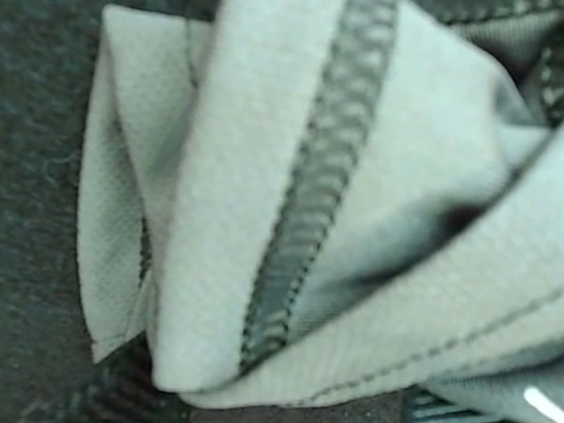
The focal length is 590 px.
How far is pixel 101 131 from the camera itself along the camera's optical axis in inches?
4.09

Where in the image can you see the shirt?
(356, 204)

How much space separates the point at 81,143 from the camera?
0.348ft

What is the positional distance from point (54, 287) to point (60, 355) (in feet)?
0.059

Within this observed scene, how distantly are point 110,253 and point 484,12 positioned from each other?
0.076 meters

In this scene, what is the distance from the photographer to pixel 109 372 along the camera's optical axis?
0.096 meters

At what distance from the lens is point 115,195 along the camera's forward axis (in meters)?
0.107

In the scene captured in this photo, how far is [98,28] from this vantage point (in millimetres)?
98

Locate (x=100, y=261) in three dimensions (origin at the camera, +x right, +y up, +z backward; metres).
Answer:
(-0.035, -0.009, -0.112)

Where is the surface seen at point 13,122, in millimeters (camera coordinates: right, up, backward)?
(-48, 16, -105)

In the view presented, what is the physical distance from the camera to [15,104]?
0.103 meters

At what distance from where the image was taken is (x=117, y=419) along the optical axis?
0.292 ft

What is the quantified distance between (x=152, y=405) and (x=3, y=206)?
0.162 ft

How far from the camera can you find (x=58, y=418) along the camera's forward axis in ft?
0.281

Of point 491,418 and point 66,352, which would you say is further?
point 66,352
